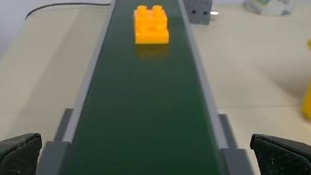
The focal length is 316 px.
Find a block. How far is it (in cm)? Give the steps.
Position in the image: (151, 24)
Opposite edges: (133, 24), (167, 24)
Size in pixels = 167 − 133 = 34 px
Physical size ≈ 3.1 cm
Distance = focal length × physical size ÷ size in pixels = 316 × 3.1 ÷ 34 = 28.8 cm
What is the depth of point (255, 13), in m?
0.597
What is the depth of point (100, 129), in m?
0.175
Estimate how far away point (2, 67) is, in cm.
43.3
